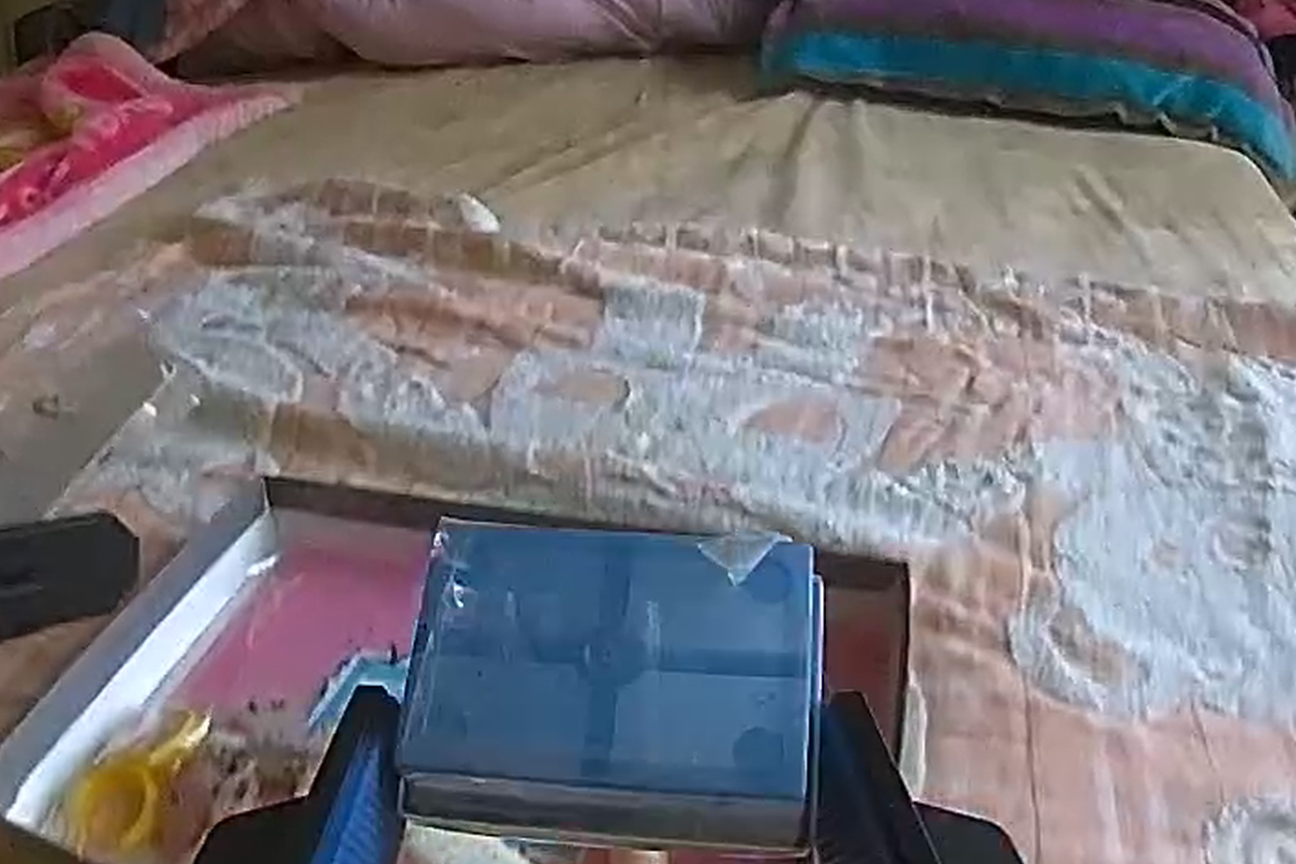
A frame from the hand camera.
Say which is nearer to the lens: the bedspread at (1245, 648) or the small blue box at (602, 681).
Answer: The small blue box
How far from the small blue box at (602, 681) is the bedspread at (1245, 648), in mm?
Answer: Approximately 445 millimeters
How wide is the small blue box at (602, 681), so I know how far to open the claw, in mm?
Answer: Approximately 39 millimeters
